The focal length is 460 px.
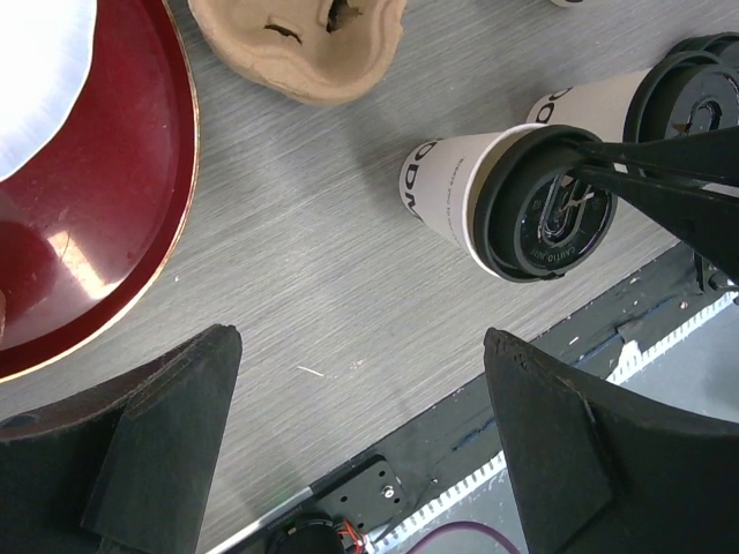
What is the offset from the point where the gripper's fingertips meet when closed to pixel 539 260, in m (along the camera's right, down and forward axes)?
(0.094, -0.029, 0.094)

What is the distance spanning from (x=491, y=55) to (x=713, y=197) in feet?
0.785

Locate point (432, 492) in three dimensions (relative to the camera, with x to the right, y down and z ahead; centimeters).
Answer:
(6.2, 21.3, 45.1)

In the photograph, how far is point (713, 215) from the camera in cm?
15.1

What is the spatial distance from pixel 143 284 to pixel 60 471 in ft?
0.753

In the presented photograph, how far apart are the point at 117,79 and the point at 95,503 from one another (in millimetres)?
256

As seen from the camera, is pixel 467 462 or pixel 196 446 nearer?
pixel 196 446

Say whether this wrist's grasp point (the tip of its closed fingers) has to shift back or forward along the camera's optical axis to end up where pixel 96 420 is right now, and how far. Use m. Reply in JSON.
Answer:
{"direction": "back", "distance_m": 0.077}

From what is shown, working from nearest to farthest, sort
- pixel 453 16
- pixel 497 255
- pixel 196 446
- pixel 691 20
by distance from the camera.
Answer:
pixel 196 446 → pixel 497 255 → pixel 453 16 → pixel 691 20

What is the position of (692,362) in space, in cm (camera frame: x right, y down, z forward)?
(40.6, 10.5, 56.5)

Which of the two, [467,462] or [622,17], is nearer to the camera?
[622,17]

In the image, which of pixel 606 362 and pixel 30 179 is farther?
pixel 606 362

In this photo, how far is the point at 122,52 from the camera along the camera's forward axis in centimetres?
25.1

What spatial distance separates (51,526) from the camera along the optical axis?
64 millimetres

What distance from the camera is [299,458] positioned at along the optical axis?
38.3cm

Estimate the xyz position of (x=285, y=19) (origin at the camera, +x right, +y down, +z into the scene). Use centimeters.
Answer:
(-4.7, -14.6, 25.1)

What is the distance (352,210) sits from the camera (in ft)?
1.105

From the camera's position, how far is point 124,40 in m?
0.249

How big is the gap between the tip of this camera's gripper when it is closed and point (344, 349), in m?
0.223

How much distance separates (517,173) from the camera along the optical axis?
0.724ft

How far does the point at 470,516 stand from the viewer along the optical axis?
485mm

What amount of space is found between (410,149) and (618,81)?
144mm

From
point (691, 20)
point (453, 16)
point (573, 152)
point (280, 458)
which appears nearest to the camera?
point (573, 152)

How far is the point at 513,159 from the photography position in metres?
0.219

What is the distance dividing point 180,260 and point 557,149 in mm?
237

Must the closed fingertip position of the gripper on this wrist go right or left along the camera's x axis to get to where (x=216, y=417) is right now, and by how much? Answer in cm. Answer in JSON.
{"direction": "left", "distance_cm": 4.0}

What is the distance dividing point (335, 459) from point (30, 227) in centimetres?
28.7
